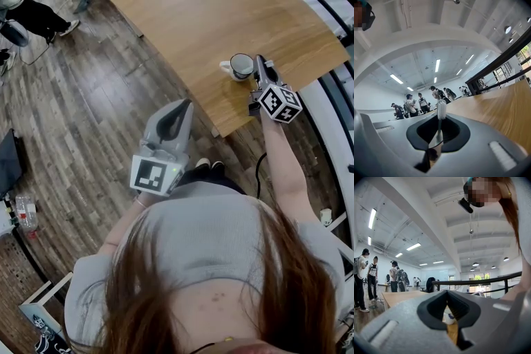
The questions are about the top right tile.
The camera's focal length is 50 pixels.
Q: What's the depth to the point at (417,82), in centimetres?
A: 441.3
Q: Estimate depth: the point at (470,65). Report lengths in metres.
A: 4.336
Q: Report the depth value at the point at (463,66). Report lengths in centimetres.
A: 492.4
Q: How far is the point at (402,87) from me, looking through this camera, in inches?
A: 153.7
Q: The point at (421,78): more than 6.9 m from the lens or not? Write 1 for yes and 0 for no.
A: 0
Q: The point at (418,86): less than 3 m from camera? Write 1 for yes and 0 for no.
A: 0
